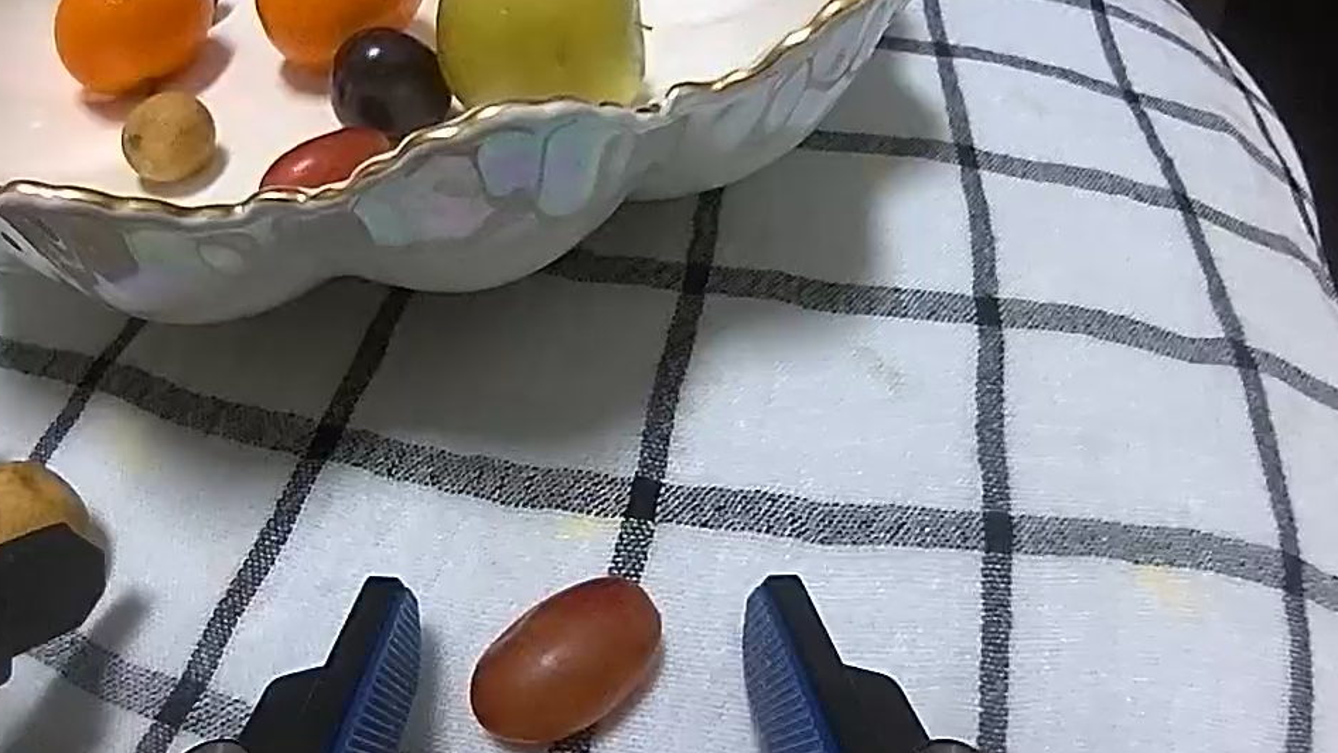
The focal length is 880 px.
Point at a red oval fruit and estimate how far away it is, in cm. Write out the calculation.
Location: (587, 641)
Endpoints: (483, 725), (650, 599)
Size in pixels = sqrt((650 - 483)**2 + (725 - 599)**2) = 209 px
Actual size ~ 2.9 cm
Distance = focal length * actual size / size in pixels = 880 * 2.9 / 209 = 12.2 cm
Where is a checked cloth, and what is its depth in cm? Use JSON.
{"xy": [1011, 361], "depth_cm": 15.6}
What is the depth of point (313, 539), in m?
0.14
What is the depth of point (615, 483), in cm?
14.6
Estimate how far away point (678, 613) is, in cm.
13.0
